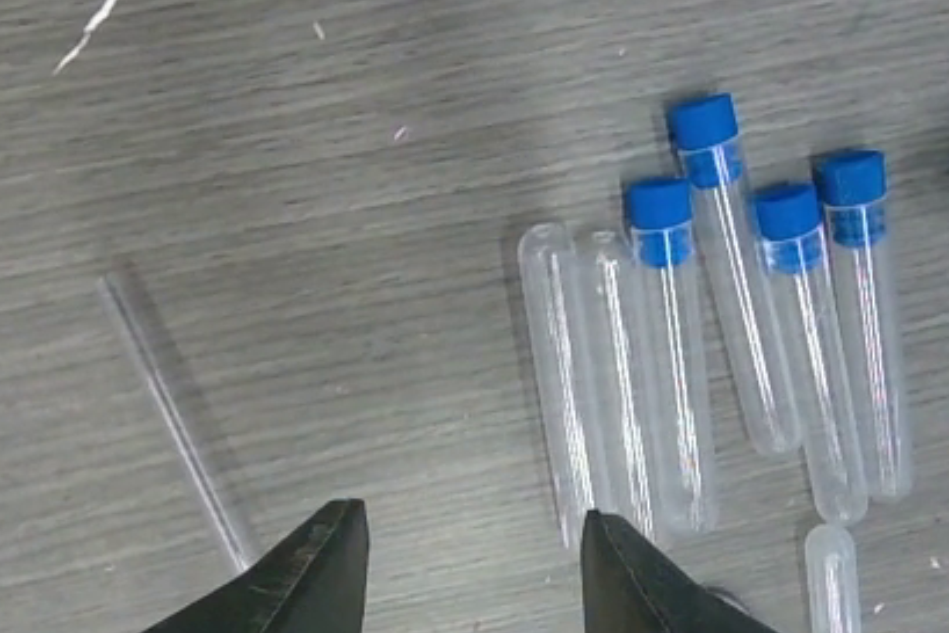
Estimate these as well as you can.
Query: How far laterally do the gripper fingers have to travel to be aligned with the cylinder at pixel [706, 133]? Reply in plain English.
Result: It's 47 mm to the right.
Query: Distance from the end of the fingers to the blue-capped test tube at pixel [790, 221], please. Reply in plain English.
Result: Something like 99 mm.
Query: How far must the jaws travel forward to reach the level of the cylinder at pixel [706, 133]? Reply in plain English.
Result: Around 81 mm forward.
